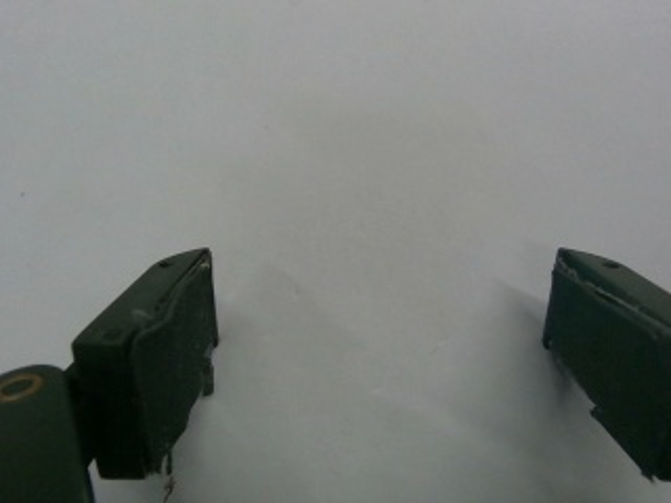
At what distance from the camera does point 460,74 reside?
163mm

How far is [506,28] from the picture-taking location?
0.176 m

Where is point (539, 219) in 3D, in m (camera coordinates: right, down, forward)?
(0.061, -0.010, 0.135)

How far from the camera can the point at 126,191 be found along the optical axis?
0.135 meters

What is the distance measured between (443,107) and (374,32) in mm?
44

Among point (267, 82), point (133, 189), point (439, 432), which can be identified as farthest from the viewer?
point (267, 82)

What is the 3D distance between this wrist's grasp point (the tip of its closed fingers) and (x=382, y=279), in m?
0.012

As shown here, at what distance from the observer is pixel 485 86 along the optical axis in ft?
0.527

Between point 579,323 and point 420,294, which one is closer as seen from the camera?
point 579,323

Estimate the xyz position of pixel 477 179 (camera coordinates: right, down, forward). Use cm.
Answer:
(4.4, -2.3, 14.1)

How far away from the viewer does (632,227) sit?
135mm

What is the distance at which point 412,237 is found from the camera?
0.428 ft

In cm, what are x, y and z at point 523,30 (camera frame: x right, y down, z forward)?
(7.4, -8.7, 17.6)

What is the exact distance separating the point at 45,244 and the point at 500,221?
0.423 feet

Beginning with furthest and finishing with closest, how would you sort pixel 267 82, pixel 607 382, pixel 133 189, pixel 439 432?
pixel 267 82
pixel 133 189
pixel 439 432
pixel 607 382

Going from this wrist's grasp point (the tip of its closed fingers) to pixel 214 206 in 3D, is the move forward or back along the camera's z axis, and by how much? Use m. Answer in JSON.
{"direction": "forward", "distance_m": 0.021}

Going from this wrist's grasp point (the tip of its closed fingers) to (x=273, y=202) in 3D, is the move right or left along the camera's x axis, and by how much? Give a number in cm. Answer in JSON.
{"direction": "left", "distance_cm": 2.9}

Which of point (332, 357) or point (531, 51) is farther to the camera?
point (531, 51)

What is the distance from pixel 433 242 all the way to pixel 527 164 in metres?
0.045

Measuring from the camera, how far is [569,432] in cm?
10.7

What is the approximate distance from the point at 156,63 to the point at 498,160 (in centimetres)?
12.1

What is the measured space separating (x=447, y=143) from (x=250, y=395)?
9.8 centimetres

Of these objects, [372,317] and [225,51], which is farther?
[225,51]

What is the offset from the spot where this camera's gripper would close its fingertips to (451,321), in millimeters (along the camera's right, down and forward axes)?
(20, 12, 7)

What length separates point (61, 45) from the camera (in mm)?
163

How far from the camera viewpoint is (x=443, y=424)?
0.350 feet

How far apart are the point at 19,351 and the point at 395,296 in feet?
0.308
